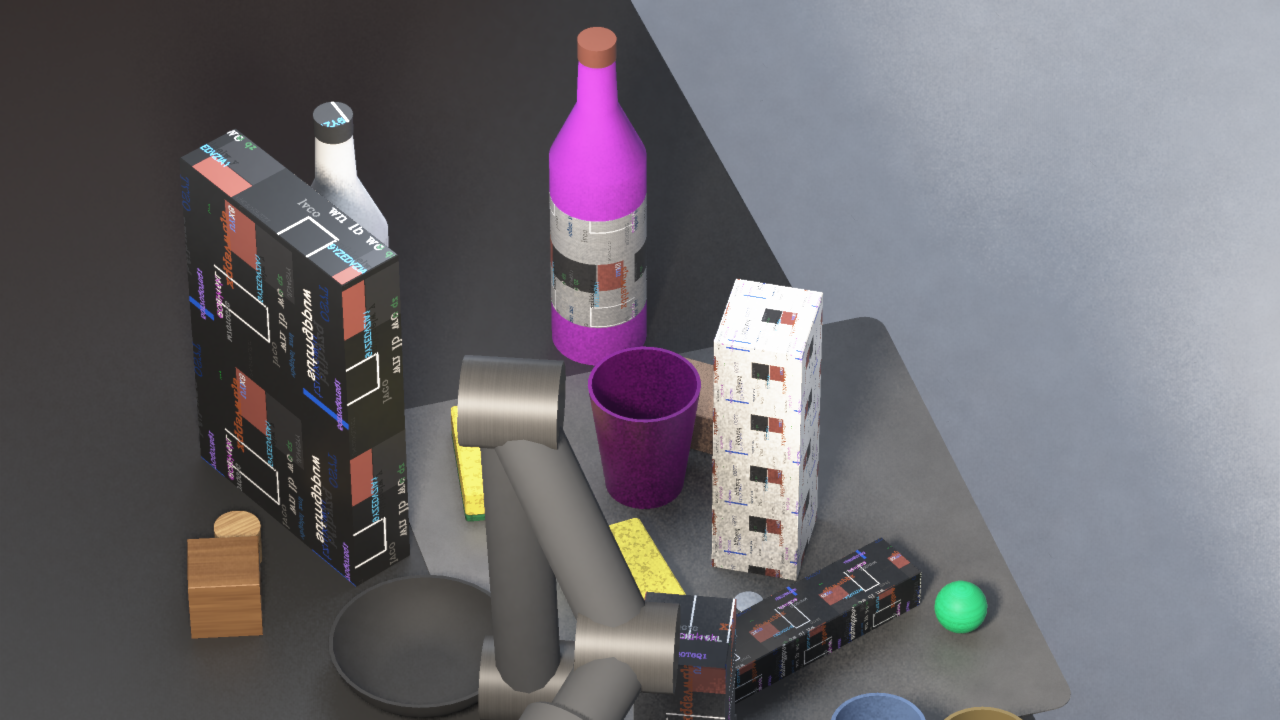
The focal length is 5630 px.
Q1. Along the viewing direction, how far away is the cube located at (224, 587) (metres)? Just the number.
A1. 4.21

Q2. Along the viewing direction, how far away is the bottle located at (598, 215) (metres)? Just the number.
A2. 4.37

Q3. Along the viewing direction, how far away is the box located at (297, 355) (metres)? Just the number.
A3. 4.19

